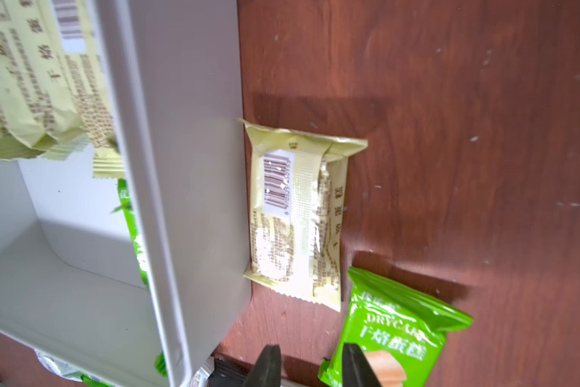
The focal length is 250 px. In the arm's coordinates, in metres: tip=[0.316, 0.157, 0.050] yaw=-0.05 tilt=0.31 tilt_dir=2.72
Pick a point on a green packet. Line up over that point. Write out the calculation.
Green packet: pixel (393, 335)
Spot straight below the gripper: (335, 308)
Offset right in the picture ≈ 0.027 m
Offset up in the picture ≈ -0.004 m
Picture right, in the arm's axes = (cos(yaw), sin(yaw)) = (cos(-0.05), sin(-0.05)) = (0.999, -0.050)
Picture up, in the arm's axes = (-sin(yaw), cos(yaw)) = (0.050, 0.999)
Move = offset right · picture right + offset up · picture up = 0.027 · (0.999, -0.050) + (-0.004) · (0.050, 0.999) = (0.027, -0.005) m
New position = tip + move = (0.316, 0.157) + (0.027, -0.005) = (0.343, 0.152) m
Length of the move = √(0.027² + (-0.005)²) = 0.027 m
Lined up already (within 0.02 m)? 0.027 ≥ 0.02, so no
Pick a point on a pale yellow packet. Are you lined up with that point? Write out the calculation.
Pale yellow packet: pixel (297, 218)
Spot straight below the gripper: (335, 308)
Offset right in the picture ≈ -0.017 m
Offset up in the picture ≈ 0.044 m
Picture right, in the arm's axes = (cos(yaw), sin(yaw)) = (cos(-0.05), sin(-0.05)) = (0.999, -0.050)
Picture up, in the arm's axes = (-sin(yaw), cos(yaw)) = (0.050, 0.999)
Move = offset right · picture right + offset up · picture up = -0.017 · (0.999, -0.050) + 0.044 · (0.050, 0.999) = (-0.015, 0.045) m
New position = tip + move = (0.316, 0.157) + (-0.015, 0.045) = (0.301, 0.202) m
Length of the move = √((-0.015)² + 0.045²) = 0.047 m
Lined up (within 0.02 m)? 0.047 ≥ 0.02, so no
